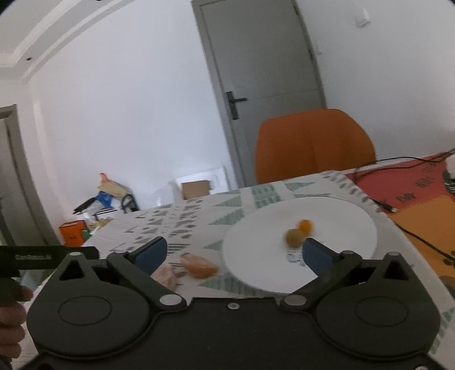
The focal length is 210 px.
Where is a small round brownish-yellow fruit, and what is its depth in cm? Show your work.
Pixel: (294, 236)
Edges: (287, 244), (301, 230)
Size in pixels = sqrt((301 - 287)^2 + (244 - 230)^2) = 20 px
Real size: about 2.7 cm
Depth = focal length * real size / size in pixels = 210 * 2.7 / 20 = 28.4 cm
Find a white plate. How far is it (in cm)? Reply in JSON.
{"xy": [256, 255], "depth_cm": 28.4}
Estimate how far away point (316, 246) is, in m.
0.106
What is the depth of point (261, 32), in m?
1.410
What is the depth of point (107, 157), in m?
1.815
